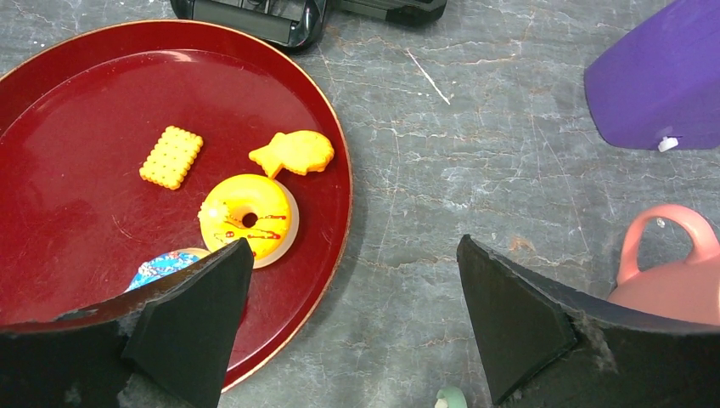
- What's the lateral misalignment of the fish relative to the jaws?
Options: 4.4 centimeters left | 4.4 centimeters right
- 4.4 centimeters left
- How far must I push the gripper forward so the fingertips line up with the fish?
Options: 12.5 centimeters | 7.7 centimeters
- 12.5 centimeters
